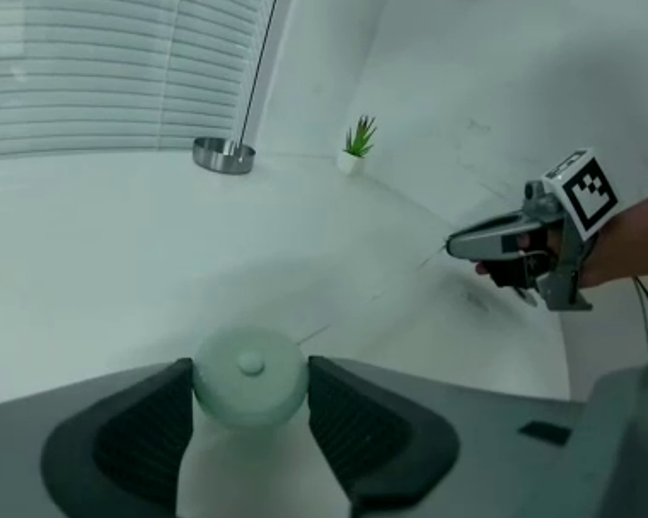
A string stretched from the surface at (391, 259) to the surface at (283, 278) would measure 15.8 cm.
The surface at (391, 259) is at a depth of 32.4 cm.
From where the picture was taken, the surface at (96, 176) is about 21.3 cm away.
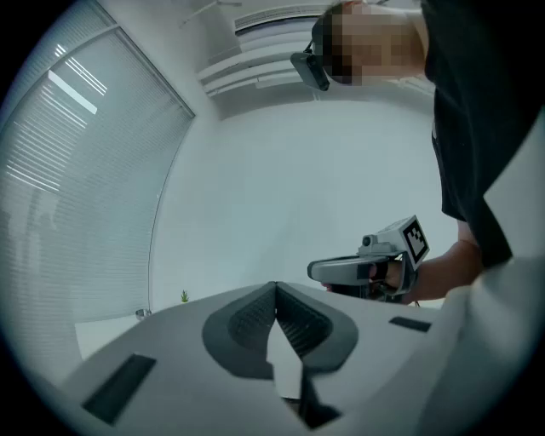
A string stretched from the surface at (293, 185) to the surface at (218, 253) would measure 67.3 cm.
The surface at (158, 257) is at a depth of 63.0 cm.
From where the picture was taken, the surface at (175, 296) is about 69.6 cm away.
